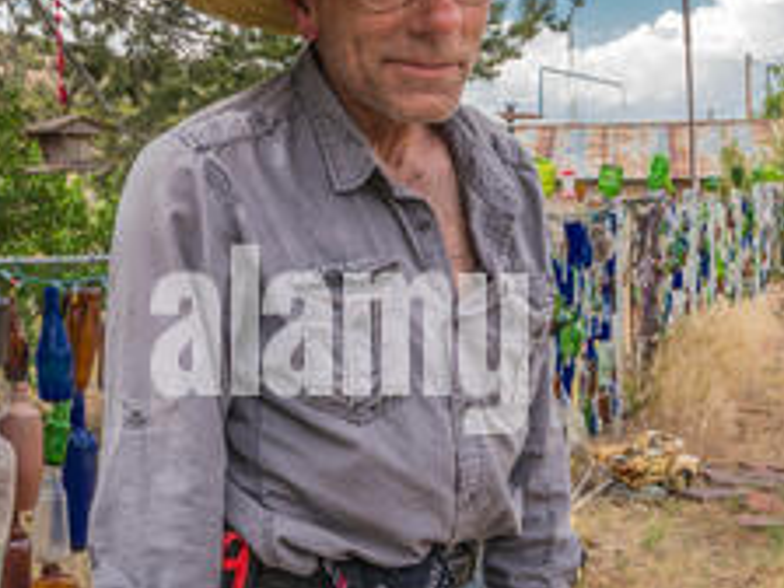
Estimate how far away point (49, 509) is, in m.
2.586
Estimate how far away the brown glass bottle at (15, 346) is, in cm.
239.8
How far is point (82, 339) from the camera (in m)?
2.568
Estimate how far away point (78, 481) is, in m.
2.615
